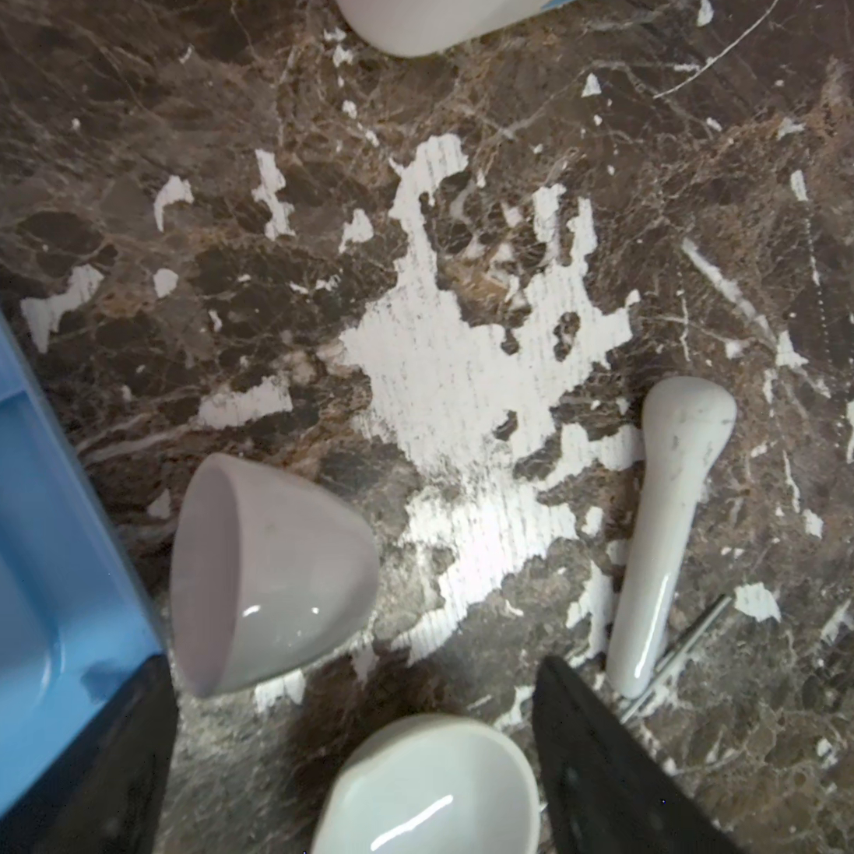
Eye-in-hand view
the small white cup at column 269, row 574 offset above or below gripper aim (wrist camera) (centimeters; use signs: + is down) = -1.1
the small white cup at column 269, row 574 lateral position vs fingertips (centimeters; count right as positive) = -1.5
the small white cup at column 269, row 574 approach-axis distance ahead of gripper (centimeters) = 1.5
